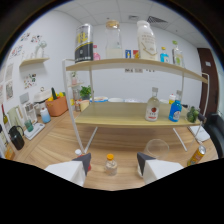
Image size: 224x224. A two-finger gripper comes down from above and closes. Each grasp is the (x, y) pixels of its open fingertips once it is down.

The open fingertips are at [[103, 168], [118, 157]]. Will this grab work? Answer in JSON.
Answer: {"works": true}

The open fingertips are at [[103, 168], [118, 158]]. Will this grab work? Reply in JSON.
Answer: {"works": true}

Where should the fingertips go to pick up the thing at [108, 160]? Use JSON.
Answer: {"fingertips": [[98, 165], [123, 162]]}

